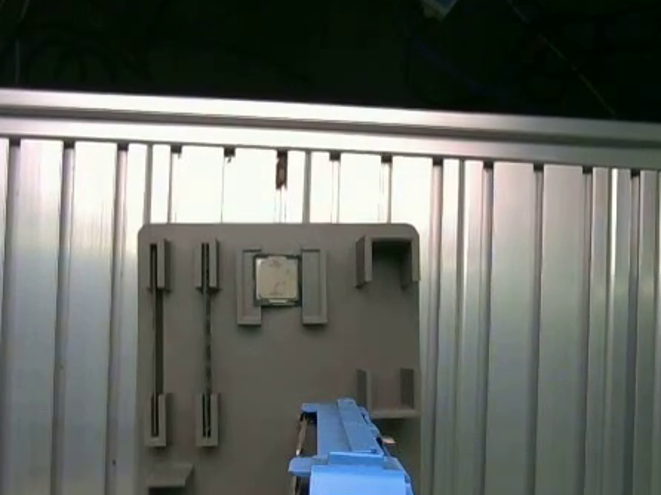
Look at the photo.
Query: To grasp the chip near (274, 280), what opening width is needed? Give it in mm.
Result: 31
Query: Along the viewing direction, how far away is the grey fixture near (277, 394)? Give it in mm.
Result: 431
